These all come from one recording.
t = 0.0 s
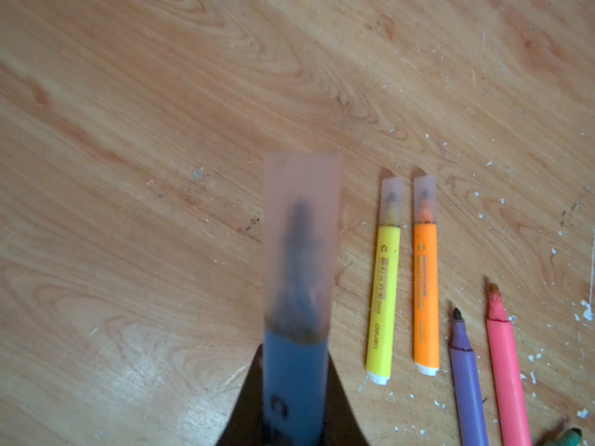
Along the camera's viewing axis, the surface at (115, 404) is 0.144 metres out.
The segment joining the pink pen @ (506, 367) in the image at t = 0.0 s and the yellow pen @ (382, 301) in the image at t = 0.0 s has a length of 0.108 metres.
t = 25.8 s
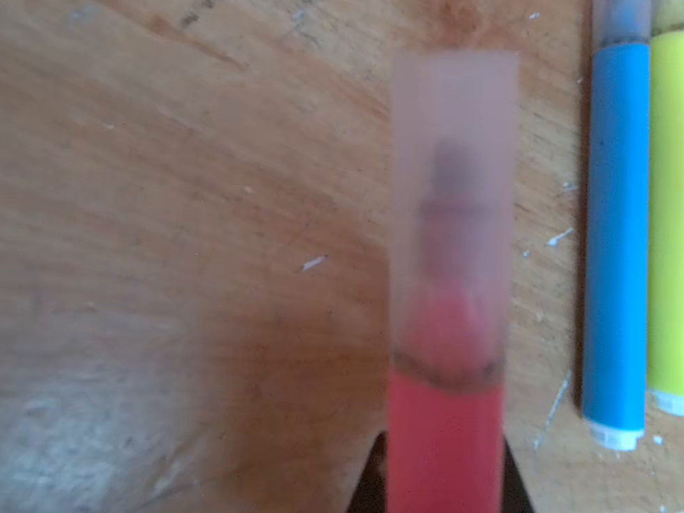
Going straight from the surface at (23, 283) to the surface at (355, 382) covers 0.070 metres.
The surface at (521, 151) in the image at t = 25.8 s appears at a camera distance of 0.118 metres.
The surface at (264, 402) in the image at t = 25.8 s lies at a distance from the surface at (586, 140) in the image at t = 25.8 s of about 0.104 metres.
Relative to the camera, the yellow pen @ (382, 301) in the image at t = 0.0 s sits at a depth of 0.181 metres.
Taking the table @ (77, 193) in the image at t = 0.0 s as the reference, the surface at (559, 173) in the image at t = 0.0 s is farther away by 0.101 metres.
